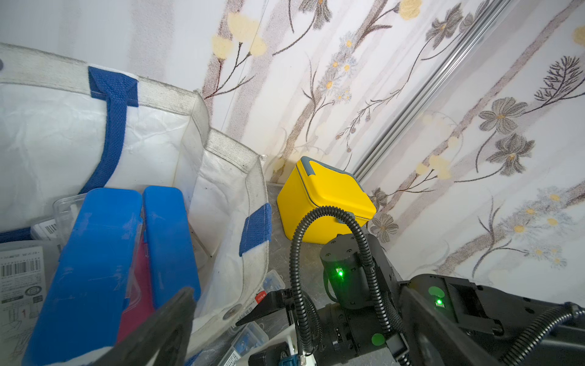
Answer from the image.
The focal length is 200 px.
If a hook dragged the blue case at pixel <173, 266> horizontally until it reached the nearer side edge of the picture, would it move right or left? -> left
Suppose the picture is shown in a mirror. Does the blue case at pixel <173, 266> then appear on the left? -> no
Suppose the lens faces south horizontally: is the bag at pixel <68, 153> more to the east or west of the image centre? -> east
